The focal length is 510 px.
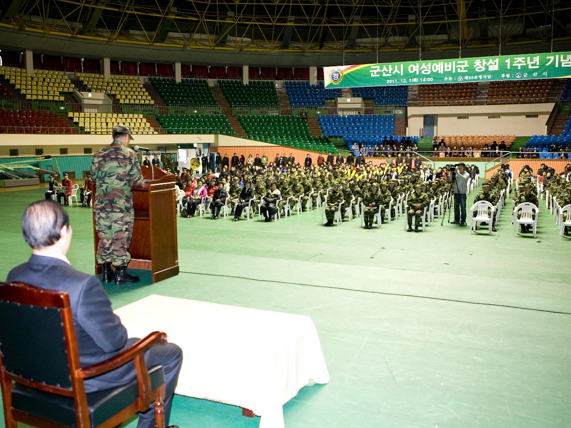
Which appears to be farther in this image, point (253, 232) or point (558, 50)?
point (558, 50)

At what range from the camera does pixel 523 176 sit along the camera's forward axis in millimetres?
18042

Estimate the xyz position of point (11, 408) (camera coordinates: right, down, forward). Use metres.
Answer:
(-1.44, 1.02, 2.71)

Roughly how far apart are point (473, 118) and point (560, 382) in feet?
123

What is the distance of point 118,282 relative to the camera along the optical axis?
663 centimetres

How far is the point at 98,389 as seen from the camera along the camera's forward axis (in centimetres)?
260

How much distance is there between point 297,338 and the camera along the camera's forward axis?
12.1ft

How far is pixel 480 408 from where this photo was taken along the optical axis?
11.8ft

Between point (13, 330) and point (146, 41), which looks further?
point (146, 41)

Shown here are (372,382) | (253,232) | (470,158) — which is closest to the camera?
(372,382)

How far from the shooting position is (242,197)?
14752mm

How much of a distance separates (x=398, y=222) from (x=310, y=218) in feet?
8.13

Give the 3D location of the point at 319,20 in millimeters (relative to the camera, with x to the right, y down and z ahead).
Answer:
(2764, -15660, 41228)

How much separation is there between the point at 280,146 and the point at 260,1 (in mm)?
12237

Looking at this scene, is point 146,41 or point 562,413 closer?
point 562,413

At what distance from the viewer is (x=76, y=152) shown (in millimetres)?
29551

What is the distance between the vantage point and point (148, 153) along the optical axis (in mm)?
26027

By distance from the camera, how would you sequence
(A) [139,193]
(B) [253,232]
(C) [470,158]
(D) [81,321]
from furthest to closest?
(C) [470,158] > (B) [253,232] > (A) [139,193] > (D) [81,321]

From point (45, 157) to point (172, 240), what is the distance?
23.8m

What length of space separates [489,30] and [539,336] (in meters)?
39.4

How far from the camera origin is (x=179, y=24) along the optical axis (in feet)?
130

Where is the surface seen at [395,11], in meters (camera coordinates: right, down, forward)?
(8.32, -15.24, 38.29)

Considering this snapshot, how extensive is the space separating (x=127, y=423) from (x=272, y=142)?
103ft
